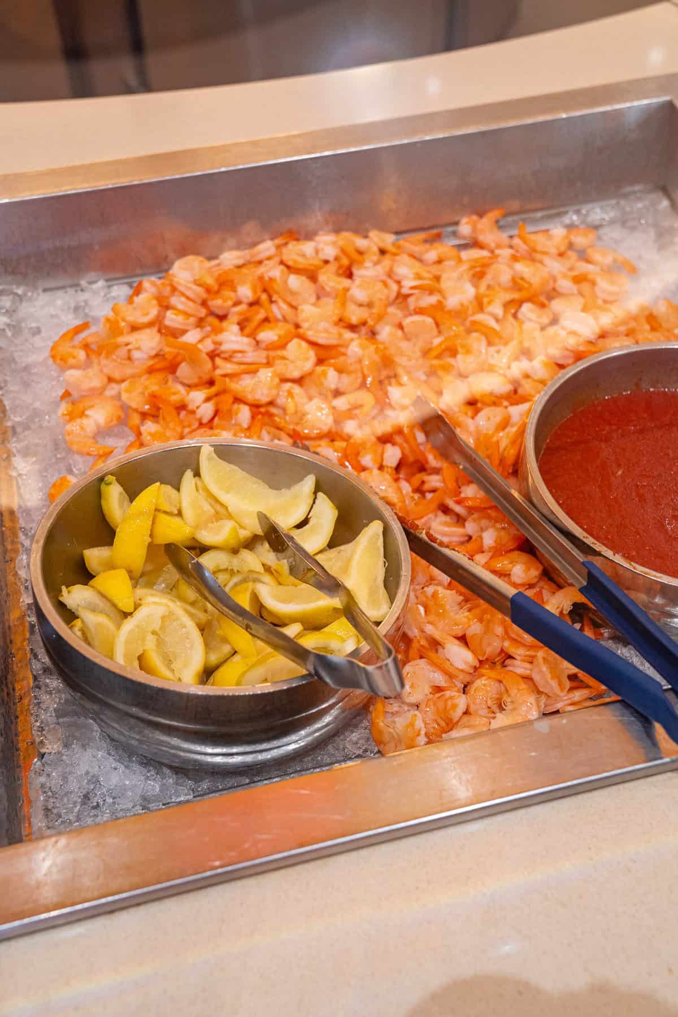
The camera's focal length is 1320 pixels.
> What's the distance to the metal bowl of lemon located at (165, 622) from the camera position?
78.3 cm, roughly.
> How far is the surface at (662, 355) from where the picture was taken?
I'd say 97.9 cm.
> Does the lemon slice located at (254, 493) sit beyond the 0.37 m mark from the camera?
Yes
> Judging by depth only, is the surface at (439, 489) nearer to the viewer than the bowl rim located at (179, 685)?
No
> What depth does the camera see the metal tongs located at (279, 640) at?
Roughly 72.9 cm from the viewpoint.
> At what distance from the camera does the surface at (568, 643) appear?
Somewhere near 74.8 cm.
